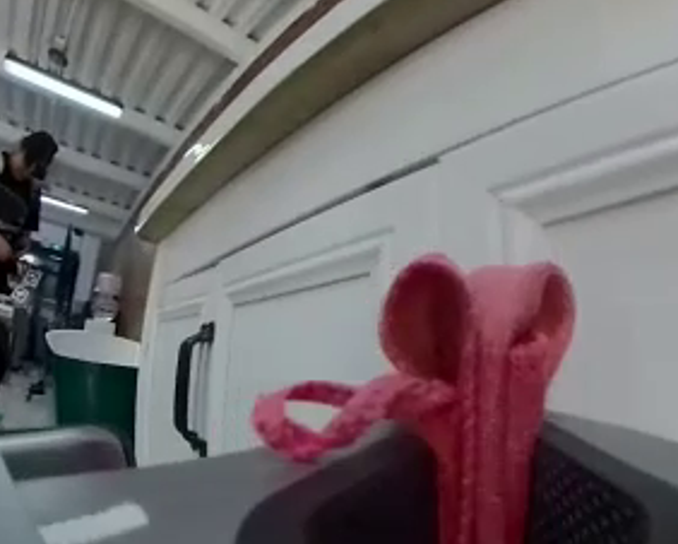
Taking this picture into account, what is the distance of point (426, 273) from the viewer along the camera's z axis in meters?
0.088

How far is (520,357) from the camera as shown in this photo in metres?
0.079

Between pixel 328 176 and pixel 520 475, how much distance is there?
0.219 metres

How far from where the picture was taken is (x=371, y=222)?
203mm

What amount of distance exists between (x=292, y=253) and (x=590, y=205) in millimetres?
203

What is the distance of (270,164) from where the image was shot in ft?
1.139

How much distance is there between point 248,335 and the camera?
12.35 inches

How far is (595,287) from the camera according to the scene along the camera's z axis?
0.334ft

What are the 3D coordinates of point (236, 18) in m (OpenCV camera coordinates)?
(-0.915, -1.857, 2.544)

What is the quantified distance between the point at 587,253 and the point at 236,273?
29.9 cm

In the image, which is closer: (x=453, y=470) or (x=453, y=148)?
(x=453, y=470)

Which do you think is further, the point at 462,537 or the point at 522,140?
the point at 522,140

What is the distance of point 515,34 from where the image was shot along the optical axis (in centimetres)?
14.8

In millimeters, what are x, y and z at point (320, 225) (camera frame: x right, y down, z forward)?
(-12, -30, 247)

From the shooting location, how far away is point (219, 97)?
2.952 m

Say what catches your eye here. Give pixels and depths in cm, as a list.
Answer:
- cloth (472, 439): 7.9 cm

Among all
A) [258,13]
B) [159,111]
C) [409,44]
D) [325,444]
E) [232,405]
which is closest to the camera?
[325,444]

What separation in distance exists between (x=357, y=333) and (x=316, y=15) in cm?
218.2
